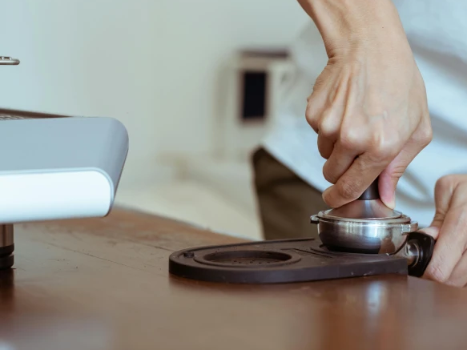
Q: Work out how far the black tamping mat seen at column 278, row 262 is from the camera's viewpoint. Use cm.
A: 75.1 centimetres
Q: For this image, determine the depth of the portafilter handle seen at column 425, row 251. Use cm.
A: 82.8 centimetres
